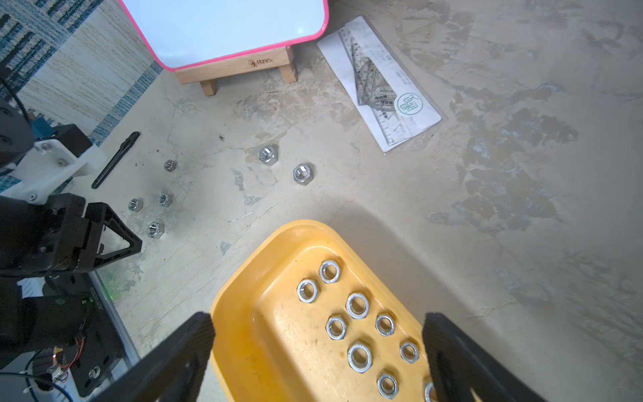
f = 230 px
**Question:** How far is the surface at (193, 380) from me, looking through this camera? I need it in inches.
**Answer:** Close to 3.3 inches.

**Question:** Give me the direct distance from the surface at (110, 126) to the surface at (120, 323). I need it in inches.
**Answer:** Roughly 14.9 inches.

**Question:** What's the depth to the surface at (335, 334)? I need it in inches.
**Answer:** It's about 9.6 inches away.

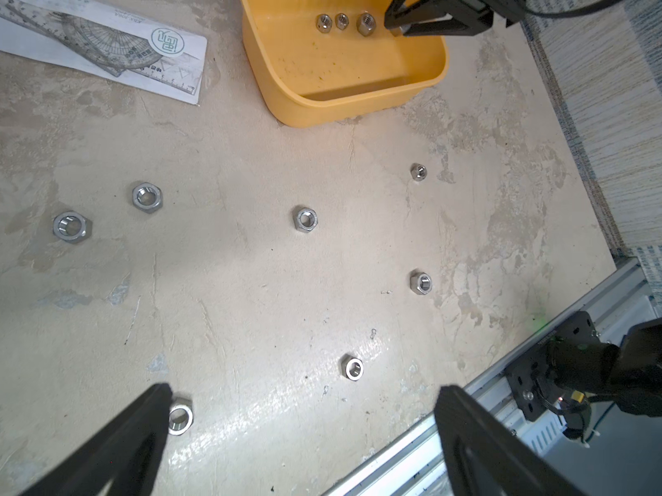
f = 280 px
**Question:** How far is the surface at (380, 370) from me, looking through this camera? I need it in inches.
**Answer:** Close to 12.8 inches.

**Question:** Give me the direct distance from the surface at (399, 90) to the surface at (358, 333). I need it in inches.
**Answer:** Roughly 10.1 inches.

**Question:** What's the depth to the surface at (25, 416)? I need it in inches.
**Answer:** It's about 7.8 inches away.

